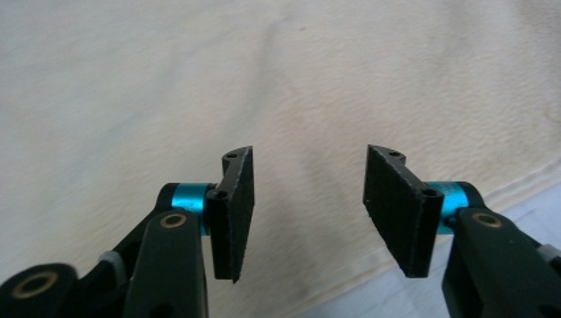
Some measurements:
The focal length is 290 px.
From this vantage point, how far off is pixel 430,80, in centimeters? 17.3cm.
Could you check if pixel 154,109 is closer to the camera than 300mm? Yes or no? Yes.
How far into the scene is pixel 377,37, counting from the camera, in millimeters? 192mm.
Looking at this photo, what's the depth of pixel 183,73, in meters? 0.182m.
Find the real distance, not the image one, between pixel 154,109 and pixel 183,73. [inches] 1.2in.
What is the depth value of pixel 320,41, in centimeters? 19.2cm.
